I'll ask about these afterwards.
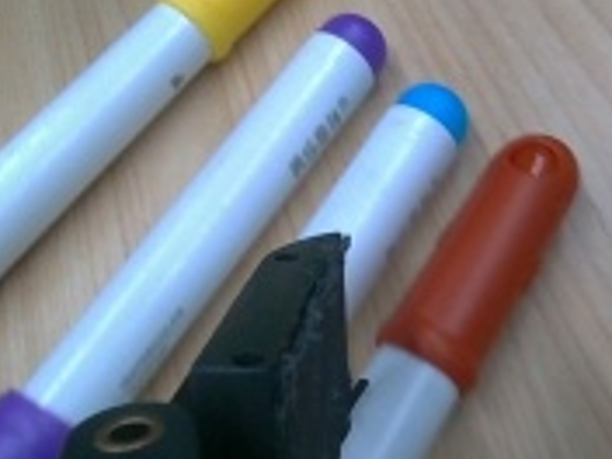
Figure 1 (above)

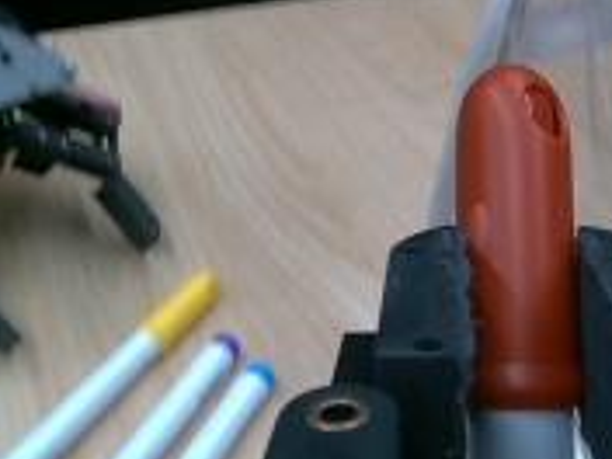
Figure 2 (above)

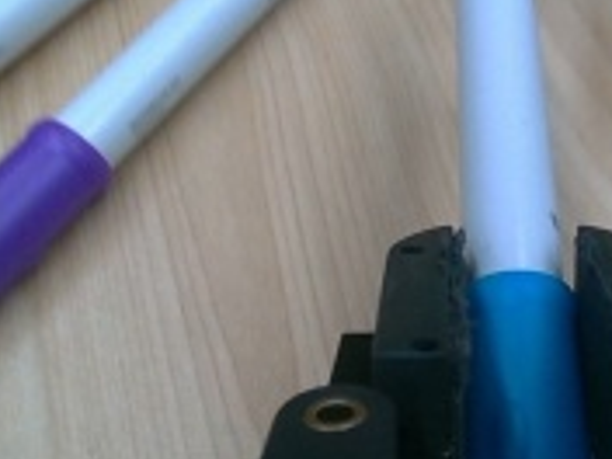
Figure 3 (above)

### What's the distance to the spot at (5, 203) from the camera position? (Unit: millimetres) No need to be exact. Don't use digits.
One hundred fifty millimetres.

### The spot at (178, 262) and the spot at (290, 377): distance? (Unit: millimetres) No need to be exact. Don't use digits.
Thirty-three millimetres.

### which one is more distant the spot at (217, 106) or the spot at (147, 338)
The spot at (217, 106).

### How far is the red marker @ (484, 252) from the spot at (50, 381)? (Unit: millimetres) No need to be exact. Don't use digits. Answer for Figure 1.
Sixty-nine millimetres.

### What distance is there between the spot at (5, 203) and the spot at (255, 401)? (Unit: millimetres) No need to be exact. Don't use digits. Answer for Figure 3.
Fifty-eight millimetres.

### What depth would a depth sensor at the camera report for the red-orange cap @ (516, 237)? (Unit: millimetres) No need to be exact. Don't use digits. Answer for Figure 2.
One hundred millimetres.

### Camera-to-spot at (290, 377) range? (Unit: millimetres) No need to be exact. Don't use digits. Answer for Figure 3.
One hundred forty-six millimetres.

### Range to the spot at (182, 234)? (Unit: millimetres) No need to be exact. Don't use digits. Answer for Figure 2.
Four hundred thirty millimetres.

